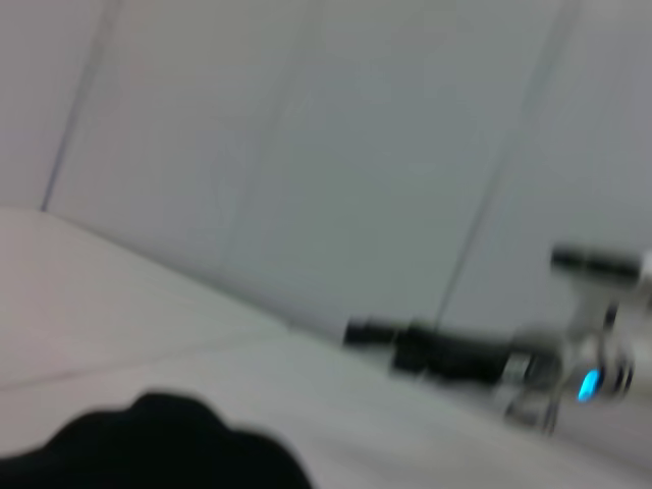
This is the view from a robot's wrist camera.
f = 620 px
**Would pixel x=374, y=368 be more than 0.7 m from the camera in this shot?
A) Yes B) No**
A

